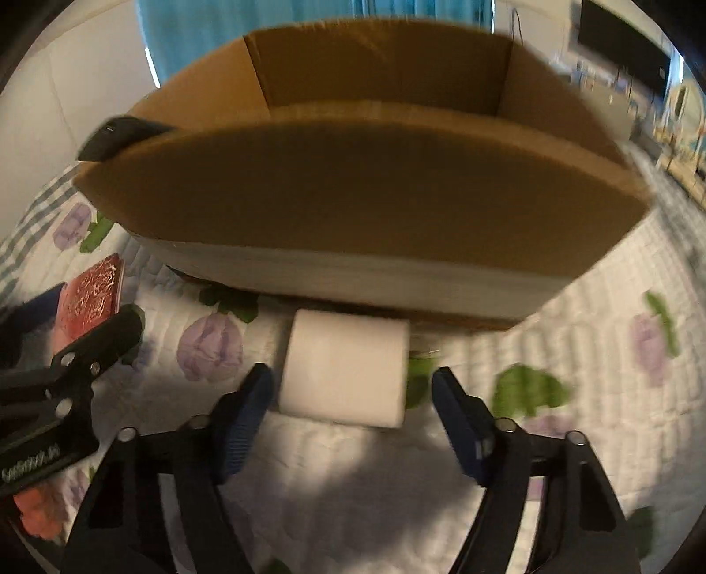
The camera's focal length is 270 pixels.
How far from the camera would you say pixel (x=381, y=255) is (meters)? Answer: Somewhere near 0.074 meters.
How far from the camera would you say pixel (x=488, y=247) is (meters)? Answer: Somewhere near 0.059 meters.
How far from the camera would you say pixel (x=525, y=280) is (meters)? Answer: Somewhere near 0.069 meters.
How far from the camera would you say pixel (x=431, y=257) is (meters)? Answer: Somewhere near 0.069 meters.
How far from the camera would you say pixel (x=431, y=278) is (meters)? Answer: Somewhere near 0.080 meters.
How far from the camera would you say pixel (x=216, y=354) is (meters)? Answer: Somewhere near 0.135 meters.
